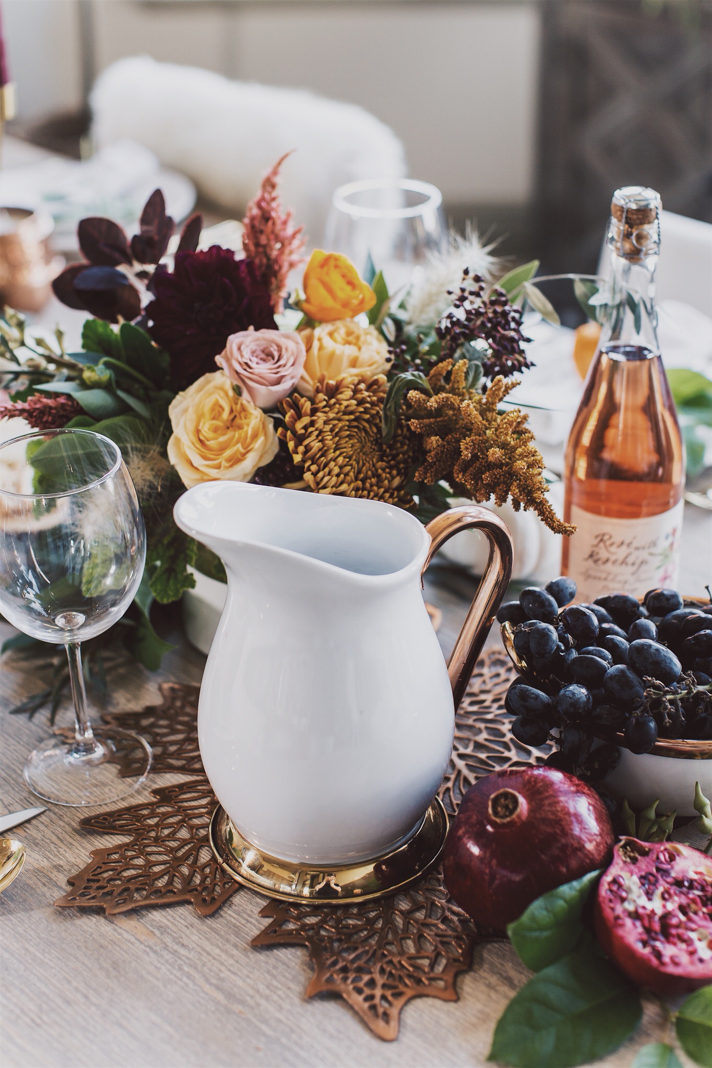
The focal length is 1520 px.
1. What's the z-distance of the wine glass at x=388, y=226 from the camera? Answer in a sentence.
The distance from the camera to the wine glass at x=388, y=226 is 1.203 m.
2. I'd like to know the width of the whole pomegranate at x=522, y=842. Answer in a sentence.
The true width of the whole pomegranate at x=522, y=842 is 0.088 m.
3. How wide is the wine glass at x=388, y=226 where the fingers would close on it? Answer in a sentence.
From the image, the width of the wine glass at x=388, y=226 is estimated at 0.089 m.
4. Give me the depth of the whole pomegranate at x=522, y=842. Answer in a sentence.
The camera sees the whole pomegranate at x=522, y=842 at a depth of 0.760 m.
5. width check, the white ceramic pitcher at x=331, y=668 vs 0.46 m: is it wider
No.
